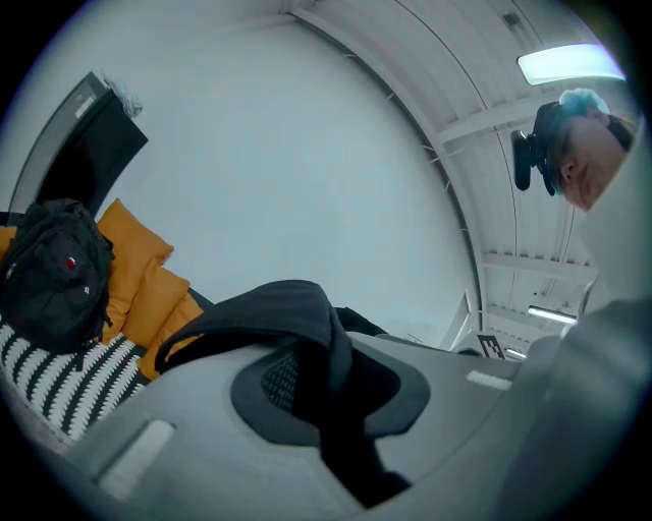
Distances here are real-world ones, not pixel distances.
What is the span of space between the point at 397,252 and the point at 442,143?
125.9 cm

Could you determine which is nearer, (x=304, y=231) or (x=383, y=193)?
(x=304, y=231)

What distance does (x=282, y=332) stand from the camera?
78 mm

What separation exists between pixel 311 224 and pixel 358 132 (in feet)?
2.799

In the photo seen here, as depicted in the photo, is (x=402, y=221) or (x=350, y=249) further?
(x=402, y=221)

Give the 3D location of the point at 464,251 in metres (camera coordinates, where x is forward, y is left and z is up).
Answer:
(1.942, -2.168, 0.101)

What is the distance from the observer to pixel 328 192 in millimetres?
941

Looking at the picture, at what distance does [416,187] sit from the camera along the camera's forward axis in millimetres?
1304

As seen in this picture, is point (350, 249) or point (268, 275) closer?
point (268, 275)

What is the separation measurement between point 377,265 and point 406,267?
38.0cm

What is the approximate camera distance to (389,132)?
112.5 centimetres

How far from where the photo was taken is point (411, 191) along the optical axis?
127.6 centimetres

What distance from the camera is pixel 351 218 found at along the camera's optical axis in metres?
1.029

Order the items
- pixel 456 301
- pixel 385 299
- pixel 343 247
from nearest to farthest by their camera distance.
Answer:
1. pixel 343 247
2. pixel 385 299
3. pixel 456 301

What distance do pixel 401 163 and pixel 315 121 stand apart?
33.70 inches

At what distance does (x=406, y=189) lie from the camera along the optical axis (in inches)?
49.18

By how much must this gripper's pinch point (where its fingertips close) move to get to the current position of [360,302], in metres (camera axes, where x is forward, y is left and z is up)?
(1.009, -0.247, -0.284)

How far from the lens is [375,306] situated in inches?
46.90

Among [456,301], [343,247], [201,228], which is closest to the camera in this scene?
[201,228]

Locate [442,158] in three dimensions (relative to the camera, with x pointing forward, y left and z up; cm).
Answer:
(122.8, -123.7, 106.9)

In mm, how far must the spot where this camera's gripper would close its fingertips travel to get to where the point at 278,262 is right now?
791

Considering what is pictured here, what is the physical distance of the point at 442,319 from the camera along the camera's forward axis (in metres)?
1.815

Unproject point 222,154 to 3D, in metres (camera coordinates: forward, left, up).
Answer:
(0.653, 0.571, 0.576)

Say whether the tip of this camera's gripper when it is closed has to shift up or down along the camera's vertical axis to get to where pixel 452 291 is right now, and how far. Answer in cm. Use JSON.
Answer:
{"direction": "down", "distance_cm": 43.8}

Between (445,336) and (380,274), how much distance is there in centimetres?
212.6

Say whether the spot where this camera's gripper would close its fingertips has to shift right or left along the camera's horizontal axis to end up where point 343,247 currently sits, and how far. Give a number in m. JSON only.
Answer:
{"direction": "right", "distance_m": 0.109}

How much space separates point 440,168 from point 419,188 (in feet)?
1.806
